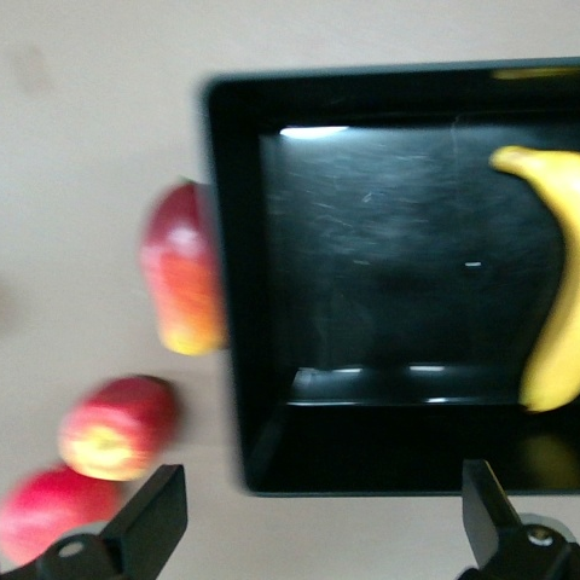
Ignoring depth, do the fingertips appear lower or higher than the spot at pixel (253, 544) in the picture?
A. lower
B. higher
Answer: B
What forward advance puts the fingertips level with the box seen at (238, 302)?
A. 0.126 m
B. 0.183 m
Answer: A
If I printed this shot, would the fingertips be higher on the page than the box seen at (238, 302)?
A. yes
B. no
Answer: B
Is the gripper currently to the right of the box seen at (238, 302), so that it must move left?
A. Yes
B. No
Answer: A
